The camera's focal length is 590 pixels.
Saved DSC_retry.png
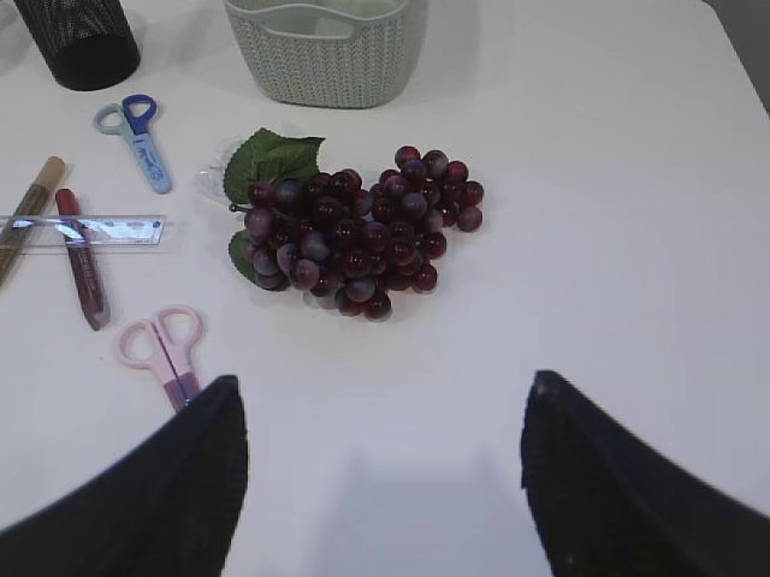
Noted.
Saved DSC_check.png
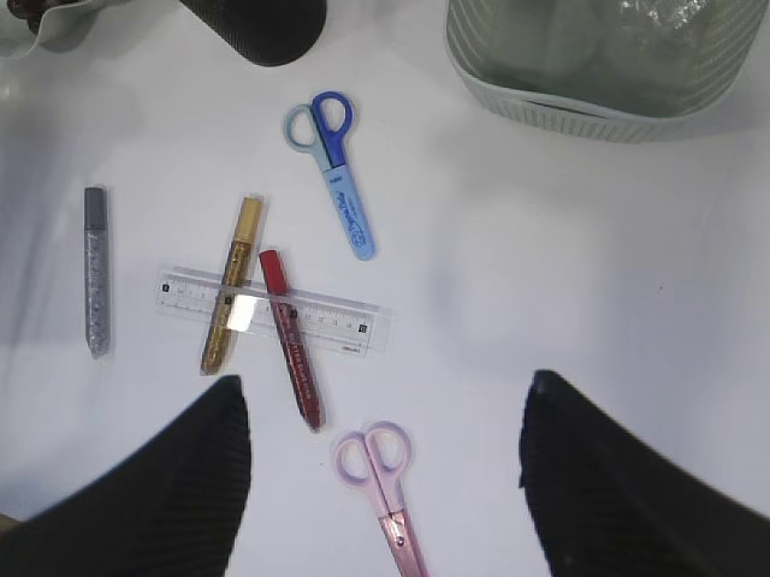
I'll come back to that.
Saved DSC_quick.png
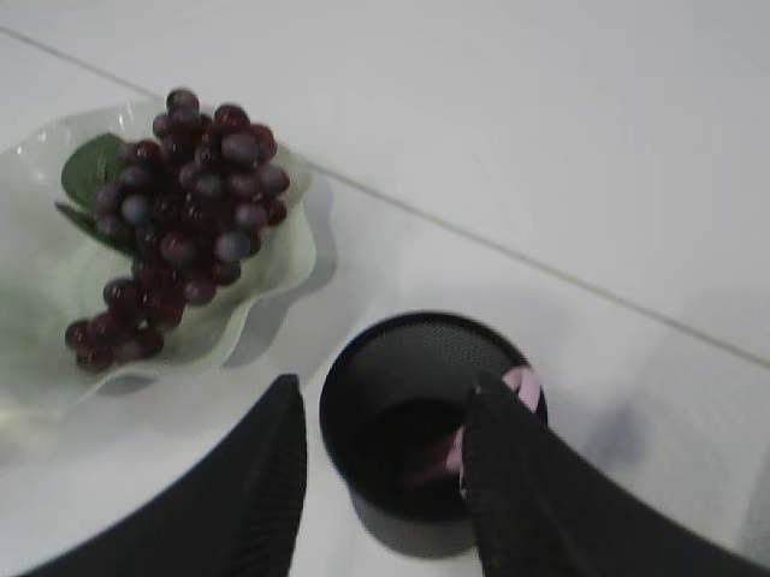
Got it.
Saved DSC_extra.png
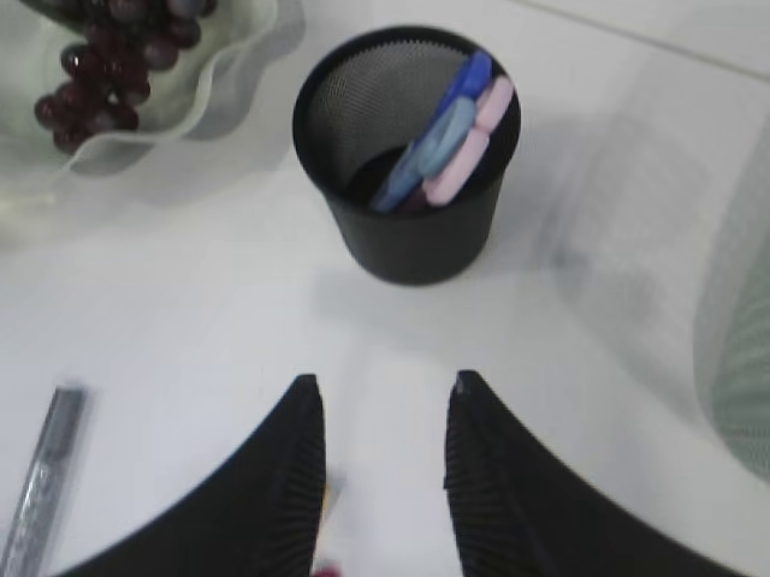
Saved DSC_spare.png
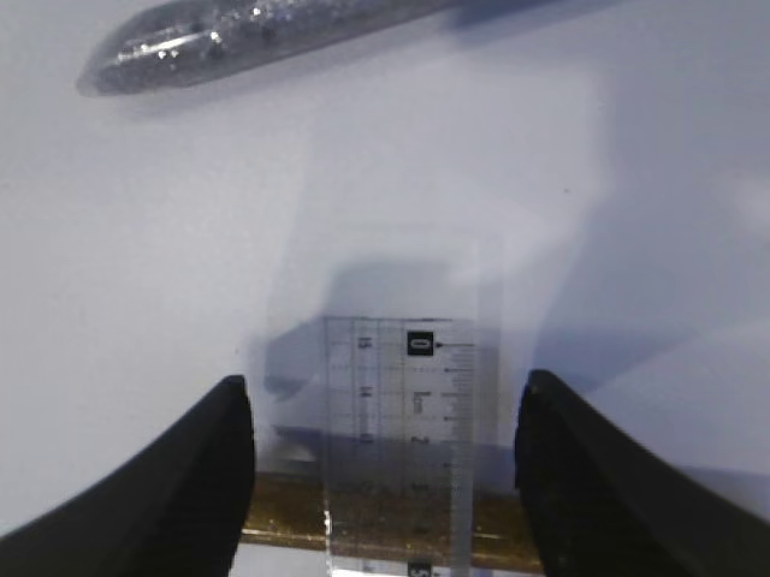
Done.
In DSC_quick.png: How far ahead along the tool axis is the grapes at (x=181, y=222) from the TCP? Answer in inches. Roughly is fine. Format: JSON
{"result_in": 7}
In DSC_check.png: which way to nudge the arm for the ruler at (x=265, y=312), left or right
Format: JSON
{"result": "left"}
